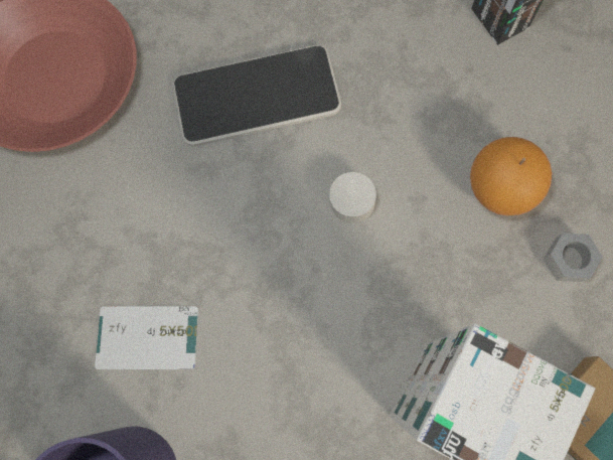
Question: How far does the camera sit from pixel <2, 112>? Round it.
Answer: 23 inches

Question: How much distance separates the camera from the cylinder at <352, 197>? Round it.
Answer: 20 inches

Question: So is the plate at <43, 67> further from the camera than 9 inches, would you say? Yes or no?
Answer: yes

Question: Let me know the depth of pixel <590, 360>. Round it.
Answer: 18 inches

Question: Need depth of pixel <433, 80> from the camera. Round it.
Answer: 22 inches

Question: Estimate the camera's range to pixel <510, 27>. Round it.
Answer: 21 inches

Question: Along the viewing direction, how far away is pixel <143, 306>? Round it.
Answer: 21 inches

